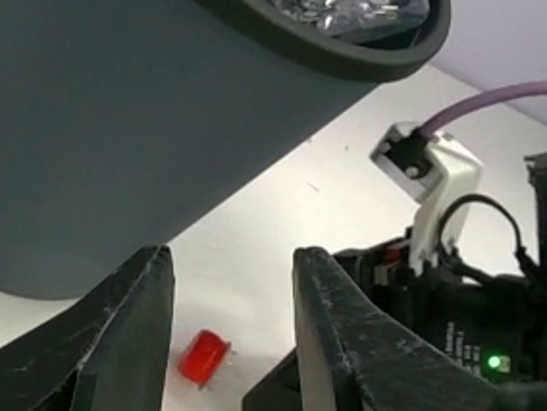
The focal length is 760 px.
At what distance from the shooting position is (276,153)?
1.027ft

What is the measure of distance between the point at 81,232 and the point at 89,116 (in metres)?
0.080

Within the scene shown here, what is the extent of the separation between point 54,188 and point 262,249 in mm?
246

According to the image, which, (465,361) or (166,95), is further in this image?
(465,361)

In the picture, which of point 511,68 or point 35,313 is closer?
point 35,313

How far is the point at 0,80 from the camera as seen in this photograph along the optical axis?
285mm

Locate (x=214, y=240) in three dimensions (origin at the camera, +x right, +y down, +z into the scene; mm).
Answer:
(-40, 23, 515)

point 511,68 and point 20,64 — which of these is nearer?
point 20,64

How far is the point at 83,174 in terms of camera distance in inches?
11.86

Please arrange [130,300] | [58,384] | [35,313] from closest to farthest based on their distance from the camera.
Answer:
[58,384] < [130,300] < [35,313]

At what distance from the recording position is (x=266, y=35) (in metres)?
0.234

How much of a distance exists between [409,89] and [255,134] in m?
0.542

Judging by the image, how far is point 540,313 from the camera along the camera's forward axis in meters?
0.335

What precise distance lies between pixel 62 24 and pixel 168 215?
0.359ft

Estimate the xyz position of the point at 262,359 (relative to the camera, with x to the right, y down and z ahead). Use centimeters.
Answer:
(-0.7, 9.8, 48.7)

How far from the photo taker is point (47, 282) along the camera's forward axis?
386mm

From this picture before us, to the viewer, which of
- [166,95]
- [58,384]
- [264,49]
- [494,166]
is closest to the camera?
[58,384]

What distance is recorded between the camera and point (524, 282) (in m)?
0.342

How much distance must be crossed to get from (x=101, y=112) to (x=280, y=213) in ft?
1.013

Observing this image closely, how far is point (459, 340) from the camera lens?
0.352 meters

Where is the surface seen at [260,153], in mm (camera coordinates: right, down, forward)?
(-5, -21, 304)

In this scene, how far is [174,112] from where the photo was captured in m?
0.267

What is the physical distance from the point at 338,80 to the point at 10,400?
201 millimetres
